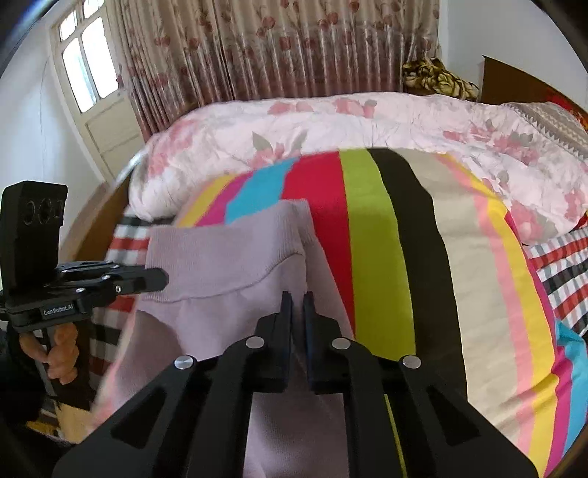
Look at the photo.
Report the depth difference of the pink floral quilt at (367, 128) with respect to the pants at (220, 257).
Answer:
Roughly 28.2cm.
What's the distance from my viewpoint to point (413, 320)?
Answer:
Roughly 14.3cm.
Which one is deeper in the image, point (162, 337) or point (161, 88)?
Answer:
Point (161, 88).
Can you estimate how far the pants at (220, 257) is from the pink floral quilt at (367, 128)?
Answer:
Roughly 45.7cm.
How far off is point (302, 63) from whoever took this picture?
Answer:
Roughly 123.0cm.
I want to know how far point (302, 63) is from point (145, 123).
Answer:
Roughly 129.9cm.
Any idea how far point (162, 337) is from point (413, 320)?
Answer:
Roughly 19.6cm.
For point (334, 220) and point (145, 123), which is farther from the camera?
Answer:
Point (145, 123).
